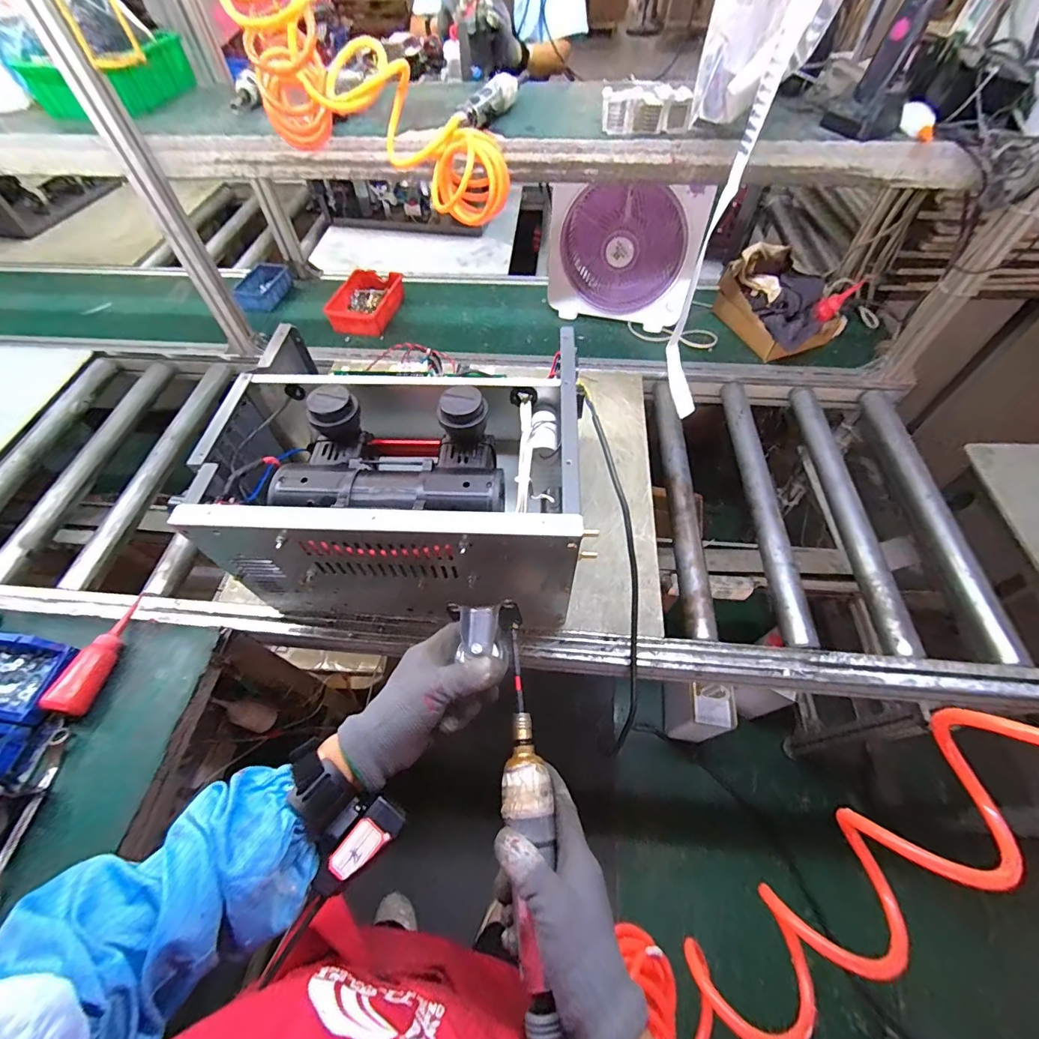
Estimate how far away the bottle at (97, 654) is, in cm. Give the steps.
Opposite edges: (141, 597), (45, 711)
Physical size ≈ 20.9 cm
Size in pixels = √((141 - 45)² + (711 - 597)²) = 149 px
Focal length ≈ 450 px
Distance from the camera = focal length × physical size / size in pixels = 450 × 20.9 / 149 = 63.1 cm
